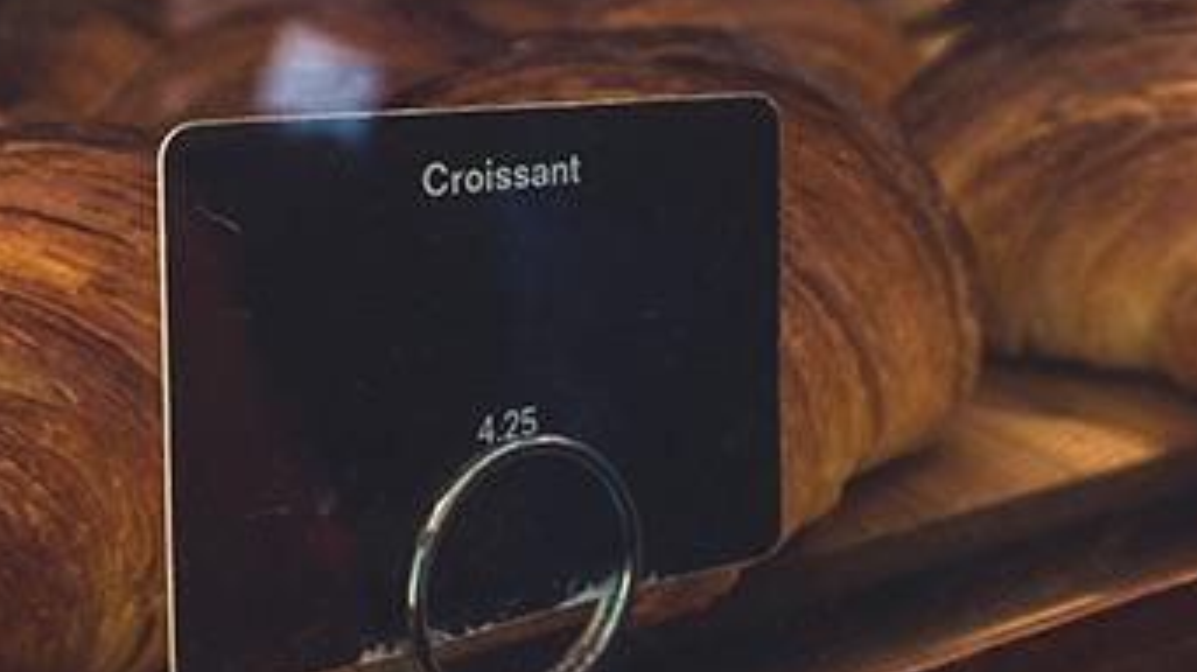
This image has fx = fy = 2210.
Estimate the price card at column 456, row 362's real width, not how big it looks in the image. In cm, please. 8.0
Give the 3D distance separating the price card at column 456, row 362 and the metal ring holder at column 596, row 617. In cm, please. 4.2
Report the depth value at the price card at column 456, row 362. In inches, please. 10.4
